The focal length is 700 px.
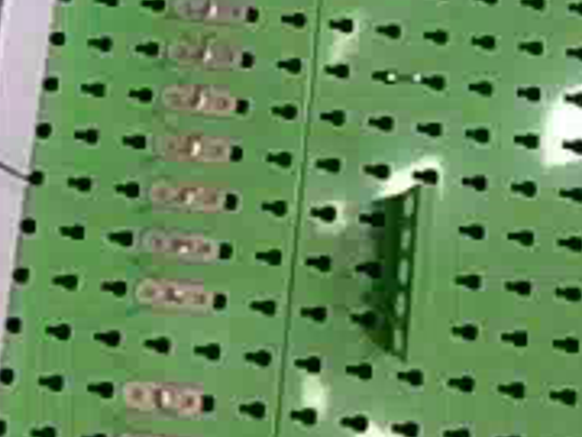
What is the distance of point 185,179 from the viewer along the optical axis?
705 mm

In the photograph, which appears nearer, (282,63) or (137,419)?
(137,419)

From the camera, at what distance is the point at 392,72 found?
0.75 metres

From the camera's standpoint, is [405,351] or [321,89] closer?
[405,351]

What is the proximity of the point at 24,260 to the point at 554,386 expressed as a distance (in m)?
0.54

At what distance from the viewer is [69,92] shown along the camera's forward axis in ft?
2.28

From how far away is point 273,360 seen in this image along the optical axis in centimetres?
70.3

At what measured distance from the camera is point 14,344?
667 millimetres

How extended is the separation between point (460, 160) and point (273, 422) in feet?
1.06

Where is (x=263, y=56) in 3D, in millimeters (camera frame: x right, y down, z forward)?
(-30, -169, 727)

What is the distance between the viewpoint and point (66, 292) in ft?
2.22

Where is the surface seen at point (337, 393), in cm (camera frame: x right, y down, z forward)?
(4.2, 16.9, 71.1)

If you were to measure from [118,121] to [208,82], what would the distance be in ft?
0.34

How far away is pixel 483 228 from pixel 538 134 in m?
0.11

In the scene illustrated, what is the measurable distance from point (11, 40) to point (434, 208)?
40.9cm

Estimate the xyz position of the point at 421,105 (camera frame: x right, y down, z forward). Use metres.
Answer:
(0.131, -0.118, 0.747)

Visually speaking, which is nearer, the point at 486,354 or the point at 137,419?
the point at 137,419

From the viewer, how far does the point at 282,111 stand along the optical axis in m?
0.74

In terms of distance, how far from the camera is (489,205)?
0.75m

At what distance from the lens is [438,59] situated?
75.3 cm

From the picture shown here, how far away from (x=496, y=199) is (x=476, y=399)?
0.20 meters
